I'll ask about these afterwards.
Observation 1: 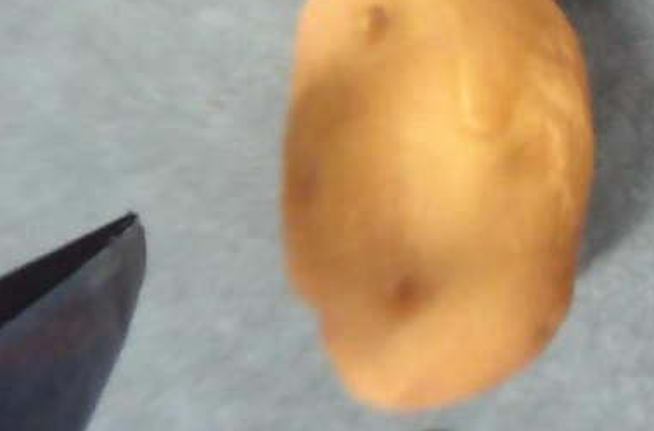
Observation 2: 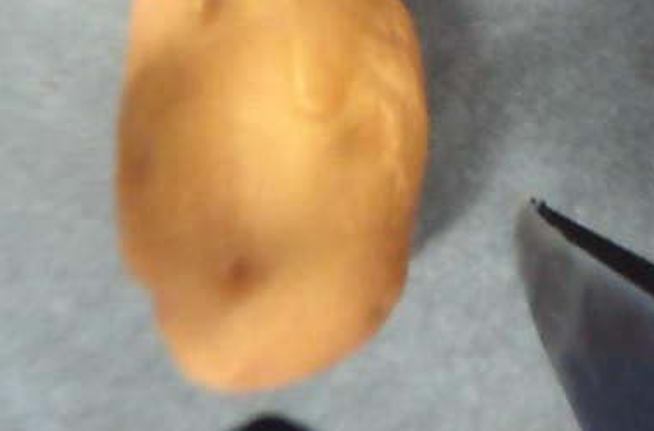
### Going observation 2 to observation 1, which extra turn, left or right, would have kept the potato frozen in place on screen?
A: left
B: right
B

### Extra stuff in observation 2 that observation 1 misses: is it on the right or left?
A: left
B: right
B

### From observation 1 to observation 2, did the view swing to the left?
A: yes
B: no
B

